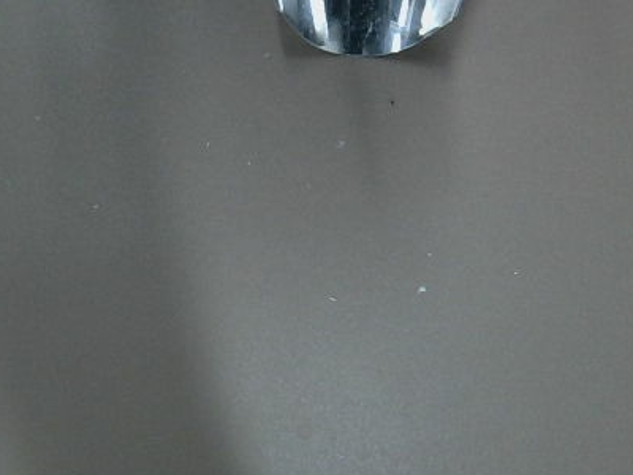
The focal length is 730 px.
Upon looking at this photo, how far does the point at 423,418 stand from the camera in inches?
12.69

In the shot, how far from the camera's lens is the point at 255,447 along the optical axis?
12.61 inches

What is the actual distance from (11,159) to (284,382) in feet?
0.495

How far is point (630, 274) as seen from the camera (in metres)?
0.320

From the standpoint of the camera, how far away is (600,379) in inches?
12.77

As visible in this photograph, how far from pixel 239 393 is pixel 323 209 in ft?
0.288

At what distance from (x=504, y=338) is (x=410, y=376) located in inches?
1.69

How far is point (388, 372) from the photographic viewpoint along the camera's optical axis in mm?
319

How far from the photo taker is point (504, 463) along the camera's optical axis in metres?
0.326

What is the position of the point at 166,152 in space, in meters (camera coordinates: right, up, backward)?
(-0.063, 0.036, -0.305)

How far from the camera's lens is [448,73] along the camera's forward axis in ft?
1.010

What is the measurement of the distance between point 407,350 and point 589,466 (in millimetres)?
94

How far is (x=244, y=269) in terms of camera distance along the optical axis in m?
0.312

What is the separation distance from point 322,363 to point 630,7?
195 millimetres

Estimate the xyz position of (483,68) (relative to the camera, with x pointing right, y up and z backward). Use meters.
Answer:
(0.069, 0.070, -0.308)

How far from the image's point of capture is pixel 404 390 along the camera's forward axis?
1.052 feet

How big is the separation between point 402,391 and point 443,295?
45mm

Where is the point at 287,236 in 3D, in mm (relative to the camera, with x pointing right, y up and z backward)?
(-13, 0, -312)
